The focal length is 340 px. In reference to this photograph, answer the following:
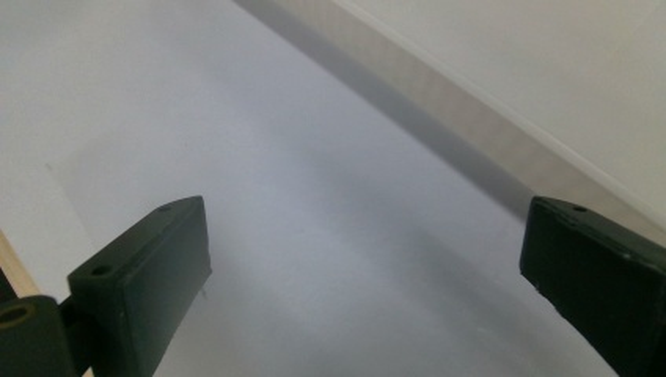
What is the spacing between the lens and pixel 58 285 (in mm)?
160

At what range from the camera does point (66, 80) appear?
7.55 inches

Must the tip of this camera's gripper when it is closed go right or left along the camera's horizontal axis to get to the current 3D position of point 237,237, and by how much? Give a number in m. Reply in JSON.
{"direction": "left", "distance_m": 0.051}

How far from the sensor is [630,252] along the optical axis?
64 mm

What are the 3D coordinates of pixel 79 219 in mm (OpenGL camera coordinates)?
(-125, -15, -168)

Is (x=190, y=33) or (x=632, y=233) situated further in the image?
(x=190, y=33)

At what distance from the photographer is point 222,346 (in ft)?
0.47

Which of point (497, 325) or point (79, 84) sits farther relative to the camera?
point (79, 84)

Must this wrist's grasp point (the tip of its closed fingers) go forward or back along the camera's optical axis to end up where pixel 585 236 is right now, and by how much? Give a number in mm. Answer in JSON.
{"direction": "back", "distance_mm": 40}

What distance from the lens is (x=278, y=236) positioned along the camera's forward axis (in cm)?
15.2

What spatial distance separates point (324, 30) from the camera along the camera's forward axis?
177 millimetres

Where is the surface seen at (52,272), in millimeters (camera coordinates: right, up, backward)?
(-134, -41, -162)

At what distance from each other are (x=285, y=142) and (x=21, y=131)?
151 mm

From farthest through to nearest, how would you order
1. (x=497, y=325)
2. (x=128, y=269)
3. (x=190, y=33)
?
(x=190, y=33)
(x=497, y=325)
(x=128, y=269)

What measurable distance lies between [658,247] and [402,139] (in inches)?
3.97

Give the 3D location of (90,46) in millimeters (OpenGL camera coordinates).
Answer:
(-140, 82, -196)

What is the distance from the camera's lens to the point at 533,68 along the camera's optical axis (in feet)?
0.51

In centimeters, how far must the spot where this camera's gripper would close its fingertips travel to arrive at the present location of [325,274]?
4.5

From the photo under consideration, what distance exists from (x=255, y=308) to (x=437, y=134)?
111 mm

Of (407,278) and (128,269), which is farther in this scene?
(407,278)

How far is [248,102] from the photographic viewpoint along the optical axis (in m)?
0.17

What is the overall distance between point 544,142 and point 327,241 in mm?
103

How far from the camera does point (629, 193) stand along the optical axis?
137mm

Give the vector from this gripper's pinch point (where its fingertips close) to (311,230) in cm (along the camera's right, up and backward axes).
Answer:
(-1.8, -1.2, -3.8)

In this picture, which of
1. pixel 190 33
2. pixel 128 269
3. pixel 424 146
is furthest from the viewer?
pixel 190 33

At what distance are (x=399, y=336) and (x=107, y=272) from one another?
109 millimetres
